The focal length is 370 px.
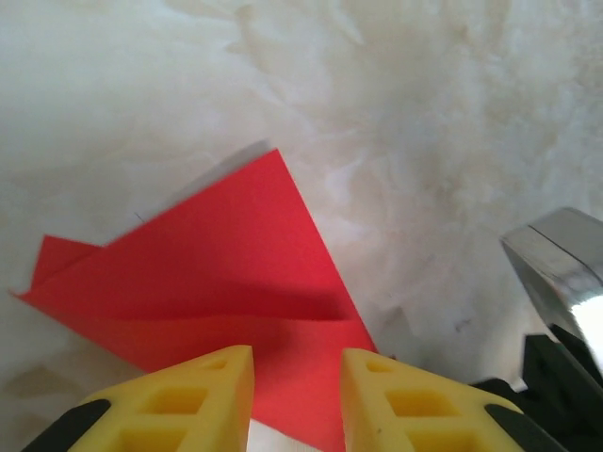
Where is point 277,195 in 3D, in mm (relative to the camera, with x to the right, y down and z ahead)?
(-6, -11, 124)

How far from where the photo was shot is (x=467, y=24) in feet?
0.649

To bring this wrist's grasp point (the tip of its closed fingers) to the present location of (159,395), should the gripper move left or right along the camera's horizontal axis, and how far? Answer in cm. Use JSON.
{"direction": "left", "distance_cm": 2.6}

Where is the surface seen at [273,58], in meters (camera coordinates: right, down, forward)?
(-0.007, -0.059, 0.127)

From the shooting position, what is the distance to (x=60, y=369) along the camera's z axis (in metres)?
0.090

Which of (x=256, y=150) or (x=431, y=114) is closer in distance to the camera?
(x=256, y=150)

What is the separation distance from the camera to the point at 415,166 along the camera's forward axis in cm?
16.9

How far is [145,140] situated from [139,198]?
0.016 meters

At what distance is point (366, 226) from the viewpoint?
5.93 inches

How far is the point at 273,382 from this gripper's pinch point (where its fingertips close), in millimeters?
23

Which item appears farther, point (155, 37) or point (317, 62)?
point (317, 62)

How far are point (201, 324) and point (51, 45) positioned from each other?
8.1cm

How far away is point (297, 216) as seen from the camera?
0.422 ft

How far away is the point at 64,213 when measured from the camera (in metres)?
0.091

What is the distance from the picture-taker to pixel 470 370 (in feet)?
0.626

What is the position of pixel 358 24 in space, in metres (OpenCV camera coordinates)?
(0.026, -0.084, 0.151)

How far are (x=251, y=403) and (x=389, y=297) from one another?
0.278 feet

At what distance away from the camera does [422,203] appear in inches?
6.74

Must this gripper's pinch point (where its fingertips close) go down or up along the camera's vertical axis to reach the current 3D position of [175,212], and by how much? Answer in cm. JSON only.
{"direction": "up", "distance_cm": 3.9}

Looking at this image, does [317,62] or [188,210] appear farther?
[317,62]

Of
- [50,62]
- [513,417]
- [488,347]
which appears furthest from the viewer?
[488,347]

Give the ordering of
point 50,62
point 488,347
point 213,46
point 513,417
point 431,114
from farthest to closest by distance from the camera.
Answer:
point 488,347
point 431,114
point 213,46
point 50,62
point 513,417

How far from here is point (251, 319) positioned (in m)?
0.114

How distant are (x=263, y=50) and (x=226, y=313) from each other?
0.087 m

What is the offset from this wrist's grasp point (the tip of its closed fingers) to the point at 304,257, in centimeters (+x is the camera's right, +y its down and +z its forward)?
(0.2, -2.4, 3.6)

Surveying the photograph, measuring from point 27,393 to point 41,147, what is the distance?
0.058 metres

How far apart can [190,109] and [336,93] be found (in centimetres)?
6.0
